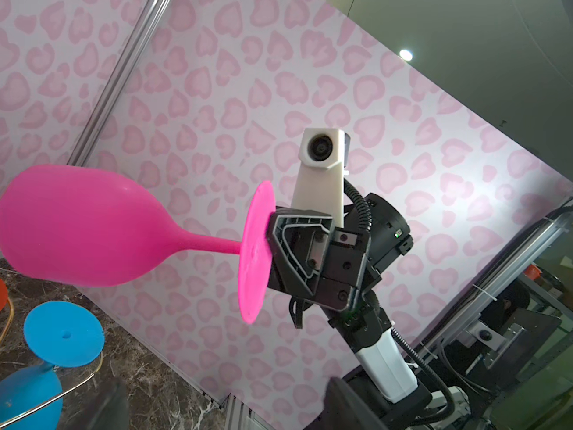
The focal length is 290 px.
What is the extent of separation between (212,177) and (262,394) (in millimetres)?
616

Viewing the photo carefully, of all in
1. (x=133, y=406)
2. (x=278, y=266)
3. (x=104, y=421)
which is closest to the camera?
(x=104, y=421)

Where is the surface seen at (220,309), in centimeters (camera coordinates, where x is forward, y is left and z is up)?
(83.3, 19.7, -26.0)

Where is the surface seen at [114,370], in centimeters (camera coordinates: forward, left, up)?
(62.1, 40.7, -34.8)

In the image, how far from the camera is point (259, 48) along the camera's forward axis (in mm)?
737

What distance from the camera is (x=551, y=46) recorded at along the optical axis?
212.1cm

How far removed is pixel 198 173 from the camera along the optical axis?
773mm

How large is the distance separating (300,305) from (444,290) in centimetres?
64.0

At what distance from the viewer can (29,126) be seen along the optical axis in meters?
0.532

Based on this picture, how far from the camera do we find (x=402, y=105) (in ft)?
2.564

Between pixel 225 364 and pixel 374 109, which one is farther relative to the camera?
pixel 225 364

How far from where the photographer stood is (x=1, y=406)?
0.235 metres

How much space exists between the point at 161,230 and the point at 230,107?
0.640 meters

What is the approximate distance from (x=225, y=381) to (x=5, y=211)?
2.809 feet

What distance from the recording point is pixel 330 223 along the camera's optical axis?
26.1cm

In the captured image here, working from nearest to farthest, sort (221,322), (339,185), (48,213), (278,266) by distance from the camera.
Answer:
(48,213), (278,266), (339,185), (221,322)

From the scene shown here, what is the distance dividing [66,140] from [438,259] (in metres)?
0.982

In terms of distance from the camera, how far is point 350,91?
770 millimetres

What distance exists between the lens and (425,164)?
2.633ft

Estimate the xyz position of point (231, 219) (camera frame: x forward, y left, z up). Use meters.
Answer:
(0.799, 0.156, -0.011)

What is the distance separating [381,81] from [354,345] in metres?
0.610

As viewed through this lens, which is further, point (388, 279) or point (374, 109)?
point (388, 279)

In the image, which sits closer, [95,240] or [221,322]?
[95,240]
